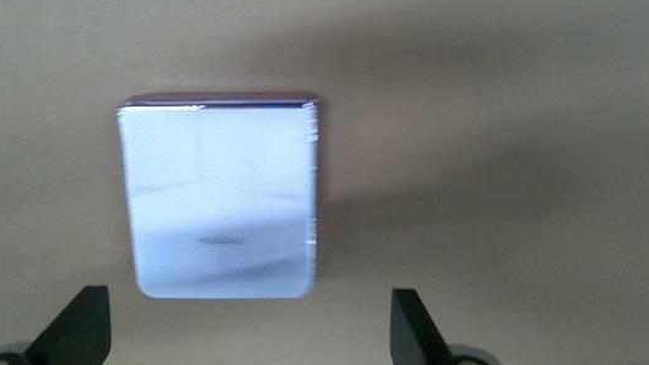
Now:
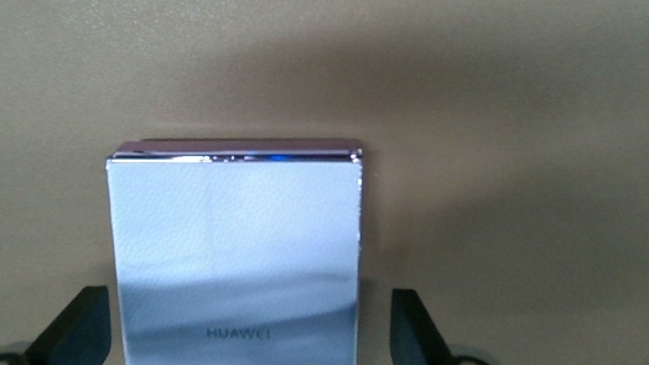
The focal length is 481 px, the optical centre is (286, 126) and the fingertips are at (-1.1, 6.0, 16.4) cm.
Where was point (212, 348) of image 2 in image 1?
[203, 253]
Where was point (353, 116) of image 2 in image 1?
[313, 76]
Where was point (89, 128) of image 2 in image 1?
[104, 85]
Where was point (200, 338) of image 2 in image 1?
[193, 245]
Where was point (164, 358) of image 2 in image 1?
[167, 261]
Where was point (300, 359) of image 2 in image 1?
[270, 262]
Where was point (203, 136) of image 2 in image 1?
[193, 91]
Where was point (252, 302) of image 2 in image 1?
[232, 216]
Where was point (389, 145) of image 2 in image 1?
[339, 98]
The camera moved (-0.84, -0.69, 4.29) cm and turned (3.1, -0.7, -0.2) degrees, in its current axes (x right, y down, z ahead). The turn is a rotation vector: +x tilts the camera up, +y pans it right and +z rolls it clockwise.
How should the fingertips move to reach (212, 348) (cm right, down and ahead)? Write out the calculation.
Same point in image 1: (203, 253)
Lens distortion: small
Without the rotation = (203, 253) rotated by (-3.1, 0.7, 0.2) degrees = (207, 281)
Shift in y = 281 − 348 = -67 px
Pixels from centre = 281 − 126 = 155 px
Depth = (focal length × move down − pixels from centre × move ahead) / shift = (481 × (-0.69) − 155 × 4.29) / (-67) = (-331.89 − 664.95) / (-67) = -996.84 / (-67) = 14.9 cm
Right of the camera = (x − centre x) × depth / focal length = (212 − 286) × 14.9 / 481 = -2.3 cm
Down from the camera = (y − centre y) × depth / focal length = (348 − 126) × 14.9 / 481 = 6.9 cm
From the fingertips = (right, down, depth) − fingertips = (-2.3, 6.9, 14.9) − (-1.1, 6.0, 16.4) = (-1.2, 0.9, -1.5) cm
Would closing now pinch that exact spot? yes
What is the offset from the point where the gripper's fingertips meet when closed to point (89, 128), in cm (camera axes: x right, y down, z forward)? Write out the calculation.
Same point in image 1: (104, 85)
Lens distortion: small
Without the rotation = (104, 85) rotated by (-3.1, 0.7, 0.2) degrees = (111, 111)
Shift in x = 111 − 89 = 22 px
Pixels from centre = 111 − 286 = -175 px
Depth = (focal length × move right − pixels from centre × move ahead) / shift = (481 × (-0.84) − (-175) × 4.29) / 22 = (-404.04 − (-750.75)) / 22 = 346.71 / 22 = 15.8 cm
Right of the camera = (x − centre x) × depth / focal length = (89 − 286) × 15.8 / 481 = -6.5 cm
Down from the camera = (y − centre y) × depth / focal length = (128 − 126) × 15.8 / 481 = 0.1 cm
From the fingertips = (right, down, depth) − fingertips = (-6.5, 0.1, 15.8) − (-1.1, 6.0, 16.4) = (-5.4, -5.9, -0.6) cm
Would closing now pinch that exact spot? no
